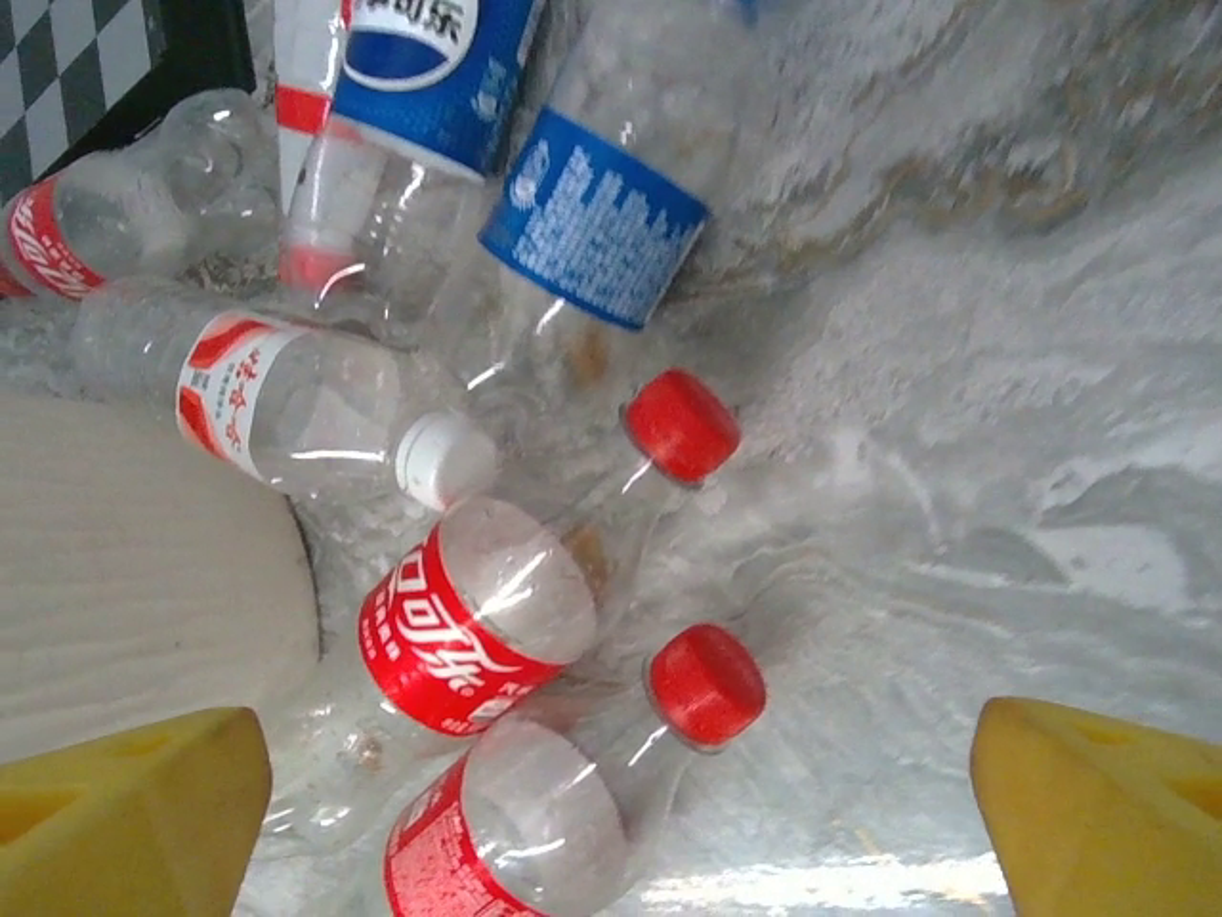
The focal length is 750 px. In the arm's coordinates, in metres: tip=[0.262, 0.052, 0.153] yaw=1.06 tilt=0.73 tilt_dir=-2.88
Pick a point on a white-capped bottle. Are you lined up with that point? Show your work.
White-capped bottle: at (306, 409)
Spot straight below the gripper: (878, 602)
Offset right in the picture ≈ -0.165 m
Offset up in the picture ≈ 0.063 m
Picture right, in the arm's axes = (cos(yaw), sin(yaw)) = (cos(1.06), sin(1.06)) = (0.489, 0.872)
Picture up, in the arm's axes = (-sin(yaw), cos(yaw)) = (-0.872, 0.489)
Move = offset right × picture right + offset up × picture up = -0.165 × (0.489, 0.872) + 0.063 × (-0.872, 0.489) = (-0.136, -0.113) m
Goal = tip + move = (0.262, 0.052) + (-0.136, -0.113) = (0.126, -0.061) m
Distance to move = √((-0.136)² + (-0.113)²) = 0.177 m
Lined up (within 0.02 m)? 0.177 ≥ 0.02, so no
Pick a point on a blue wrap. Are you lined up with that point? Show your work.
Blue wrap: at (594, 218)
Spot straight below the gripper: (878, 602)
Offset right in the picture ≈ -0.054 m
Offset up in the picture ≈ 0.104 m
Picture right, in the arm's axes = (cos(yaw), sin(yaw)) = (cos(1.06), sin(1.06)) = (0.489, 0.872)
Picture up, in the arm's axes = (-sin(yaw), cos(yaw)) = (-0.872, 0.489)
Move = offset right × picture right + offset up × picture up = -0.054 × (0.489, 0.872) + 0.104 × (-0.872, 0.489) = (-0.117, 0.004) m
Goal = tip + move = (0.262, 0.052) + (-0.117, 0.004) = (0.145, 0.056) m
Distance to move = √((-0.117)² + 0.004²) = 0.117 m
Lined up (within 0.02 m)? 0.117 ≥ 0.02, so no
